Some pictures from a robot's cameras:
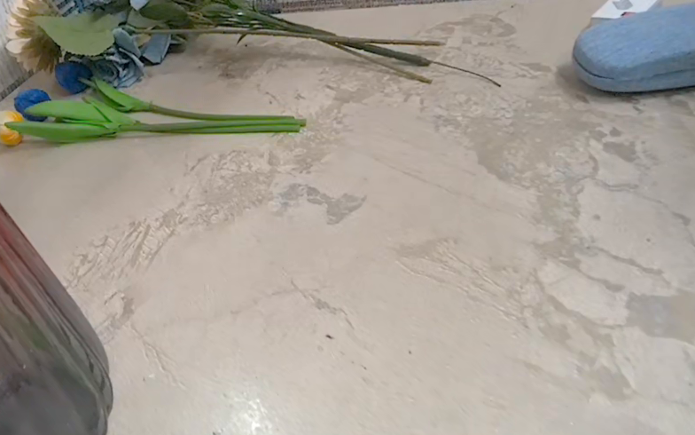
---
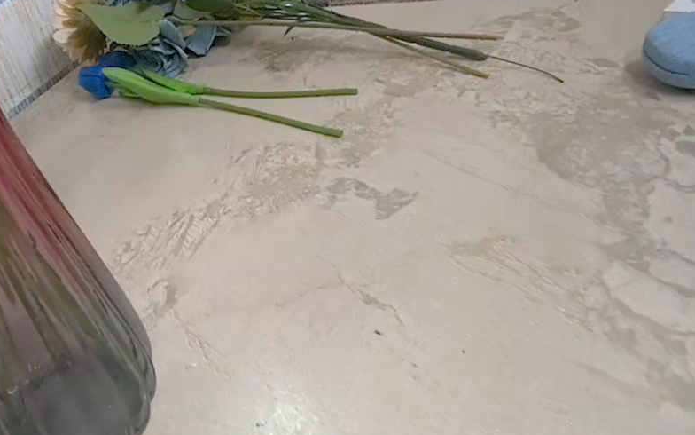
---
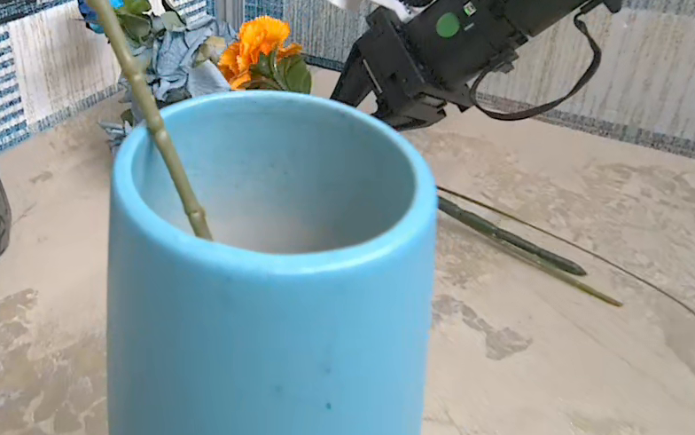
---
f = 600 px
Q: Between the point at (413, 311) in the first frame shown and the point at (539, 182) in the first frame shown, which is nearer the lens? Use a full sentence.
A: Of the two, the point at (539, 182) in the first frame shown and the point at (413, 311) in the first frame shown, the one nearest the camera is the point at (413, 311) in the first frame shown.
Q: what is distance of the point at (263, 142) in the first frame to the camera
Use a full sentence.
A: The point at (263, 142) in the first frame is at a depth of 19.2 inches.
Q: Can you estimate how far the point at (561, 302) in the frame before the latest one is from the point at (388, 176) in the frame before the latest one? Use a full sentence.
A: A straight line from the point at (388, 176) in the frame before the latest one to the point at (561, 302) in the frame before the latest one would be 5.3 inches long.
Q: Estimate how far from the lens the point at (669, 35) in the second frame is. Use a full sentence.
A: The photo places the point at (669, 35) in the second frame at a depth of 18.3 inches.
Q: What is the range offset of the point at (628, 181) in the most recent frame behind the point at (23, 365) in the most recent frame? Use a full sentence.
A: Measured from the camera, the point at (628, 181) in the most recent frame sits behind the point at (23, 365) in the most recent frame by 10.0 inches.
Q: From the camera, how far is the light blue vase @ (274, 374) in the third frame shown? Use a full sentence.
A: The light blue vase @ (274, 374) in the third frame shown has a depth from the camera of 4.5 inches.
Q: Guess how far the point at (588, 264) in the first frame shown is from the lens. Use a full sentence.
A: The point at (588, 264) in the first frame shown has a depth from the camera of 14.2 inches.
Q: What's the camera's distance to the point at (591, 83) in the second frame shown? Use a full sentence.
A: The camera is separated from the point at (591, 83) in the second frame shown by 19.3 inches.
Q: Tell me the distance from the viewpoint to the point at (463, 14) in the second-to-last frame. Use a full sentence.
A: The distance from the camera to the point at (463, 14) in the second-to-last frame comes out to 24.2 inches.
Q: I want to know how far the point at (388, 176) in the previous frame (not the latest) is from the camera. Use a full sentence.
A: The depth of the point at (388, 176) in the previous frame (not the latest) is 17.1 inches.
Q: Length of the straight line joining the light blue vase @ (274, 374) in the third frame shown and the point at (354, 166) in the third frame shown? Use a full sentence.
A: From the light blue vase @ (274, 374) in the third frame shown to the point at (354, 166) in the third frame shown it is 2.4 inches.
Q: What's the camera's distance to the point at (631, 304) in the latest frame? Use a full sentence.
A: Seen from the camera, the point at (631, 304) in the latest frame lies at a depth of 18.3 inches.
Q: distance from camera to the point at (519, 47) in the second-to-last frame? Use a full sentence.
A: The point at (519, 47) in the second-to-last frame lies at roughly 21.7 inches from the camera.
